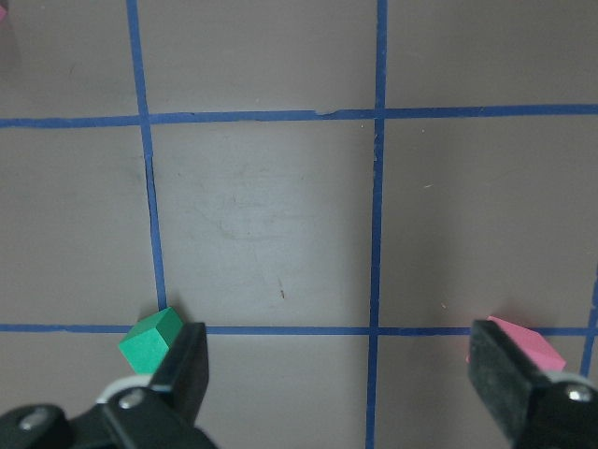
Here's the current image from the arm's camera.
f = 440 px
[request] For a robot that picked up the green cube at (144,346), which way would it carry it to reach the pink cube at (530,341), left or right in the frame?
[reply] right
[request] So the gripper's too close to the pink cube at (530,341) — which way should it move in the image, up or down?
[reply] up
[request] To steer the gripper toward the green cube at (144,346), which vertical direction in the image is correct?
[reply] down
